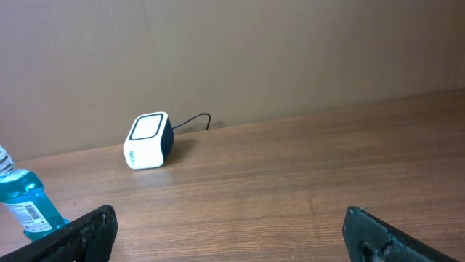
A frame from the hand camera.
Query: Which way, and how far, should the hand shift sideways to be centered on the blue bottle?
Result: 0.276 metres to the left
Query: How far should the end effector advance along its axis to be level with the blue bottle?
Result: approximately 0.172 metres
